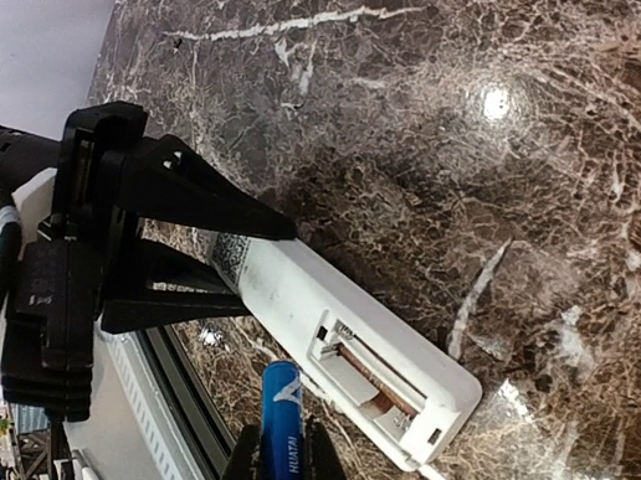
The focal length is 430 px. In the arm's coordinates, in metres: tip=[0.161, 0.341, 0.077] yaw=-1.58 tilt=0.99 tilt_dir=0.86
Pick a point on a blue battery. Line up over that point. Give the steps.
Blue battery: pixel (283, 416)
Where the gripper would land: (405, 397)
Gap right in the picture ≈ 0.000 m
Gap up in the picture ≈ 0.007 m (as if seen from straight overhead; perspective puts the point's pixel below the landing spot)
Picture right, in the arm's axes = (cos(yaw), sin(yaw)) = (cos(-1.58), sin(-1.58)) = (-0.009, -1.000)
Picture up, in the arm's axes = (-sin(yaw), cos(yaw)) = (1.000, -0.009)
Move = gap right × picture right + gap up × picture up = 0.000 × (-0.009, -1.000) + 0.007 × (1.000, -0.009) = (0.007, 0.000) m
New position = tip + move = (0.161, 0.341) + (0.007, 0.000) = (0.168, 0.341) m
Length of the move = √(0.007² + 0.000²) = 0.007 m
Lined up already (within 0.02 m)? 0.007 < 0.02, so yes
